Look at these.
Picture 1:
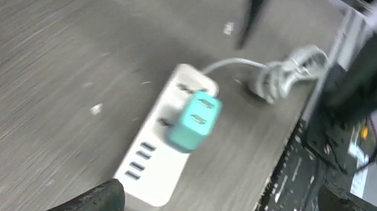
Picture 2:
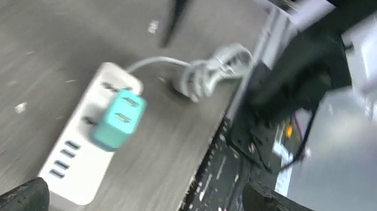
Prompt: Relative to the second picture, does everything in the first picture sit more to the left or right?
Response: right

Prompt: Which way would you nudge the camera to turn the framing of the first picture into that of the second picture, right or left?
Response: right

